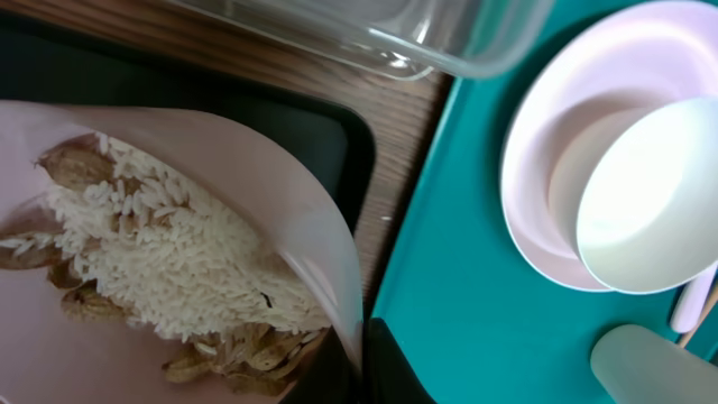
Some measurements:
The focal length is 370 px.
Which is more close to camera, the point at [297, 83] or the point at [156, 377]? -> The point at [156, 377] sits closer.
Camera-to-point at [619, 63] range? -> Looks like 0.217 m.
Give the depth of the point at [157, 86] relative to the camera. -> Roughly 0.197 m from the viewpoint.
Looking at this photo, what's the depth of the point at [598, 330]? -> I'd estimate 0.297 m.
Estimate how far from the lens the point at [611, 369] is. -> 0.277 m.
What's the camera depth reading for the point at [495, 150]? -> It's 0.235 m away.
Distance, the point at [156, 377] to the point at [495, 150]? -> Roughly 0.215 m in a straight line.
